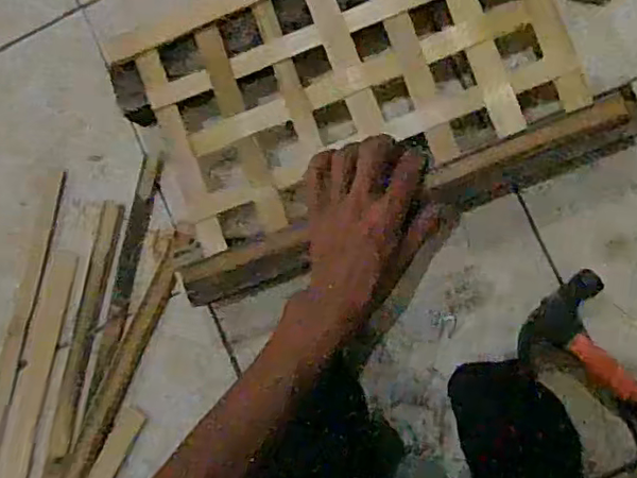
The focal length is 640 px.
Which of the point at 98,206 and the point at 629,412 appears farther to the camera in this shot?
the point at 98,206

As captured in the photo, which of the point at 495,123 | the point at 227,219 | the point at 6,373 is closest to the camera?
the point at 495,123

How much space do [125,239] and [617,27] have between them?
484 mm

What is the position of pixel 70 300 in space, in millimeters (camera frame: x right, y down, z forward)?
(-233, 58, 624)

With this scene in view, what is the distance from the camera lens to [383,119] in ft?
1.753

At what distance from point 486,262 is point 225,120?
0.260 metres

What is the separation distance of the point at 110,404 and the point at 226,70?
323 mm

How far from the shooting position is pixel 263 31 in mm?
547

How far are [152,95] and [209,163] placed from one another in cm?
7.7

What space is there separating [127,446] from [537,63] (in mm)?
497

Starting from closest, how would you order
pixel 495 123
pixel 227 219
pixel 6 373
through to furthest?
pixel 495 123
pixel 227 219
pixel 6 373

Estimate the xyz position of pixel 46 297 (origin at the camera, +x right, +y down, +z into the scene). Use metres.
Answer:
(-0.256, 0.056, 0.627)

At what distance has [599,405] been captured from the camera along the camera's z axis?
1.705 ft

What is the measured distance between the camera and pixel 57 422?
2.011 feet

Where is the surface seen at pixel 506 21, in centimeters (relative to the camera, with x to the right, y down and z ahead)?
(15.7, -18.0, 52.1)

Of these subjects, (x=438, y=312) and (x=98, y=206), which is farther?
(x=98, y=206)

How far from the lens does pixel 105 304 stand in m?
0.617

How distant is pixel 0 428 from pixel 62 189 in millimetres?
232

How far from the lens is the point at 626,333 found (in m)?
0.539

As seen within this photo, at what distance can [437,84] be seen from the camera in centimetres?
53.5

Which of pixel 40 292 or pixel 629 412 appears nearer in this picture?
pixel 629 412

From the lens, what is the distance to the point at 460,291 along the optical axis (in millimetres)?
561

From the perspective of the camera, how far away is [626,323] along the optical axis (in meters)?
0.540
